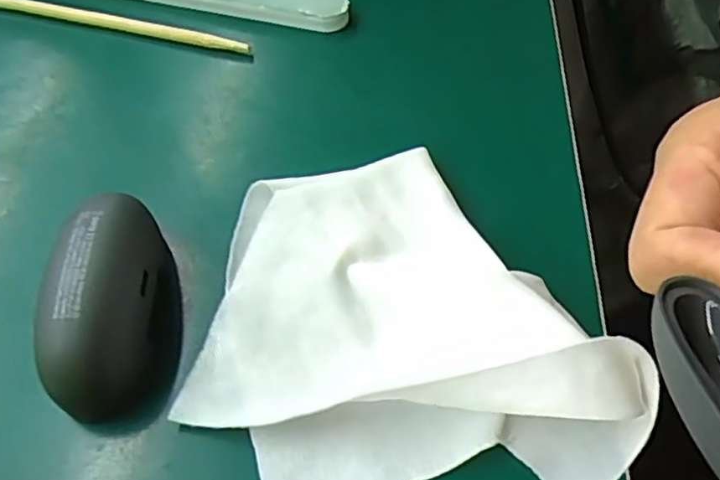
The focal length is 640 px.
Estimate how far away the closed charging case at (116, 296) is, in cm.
18.2
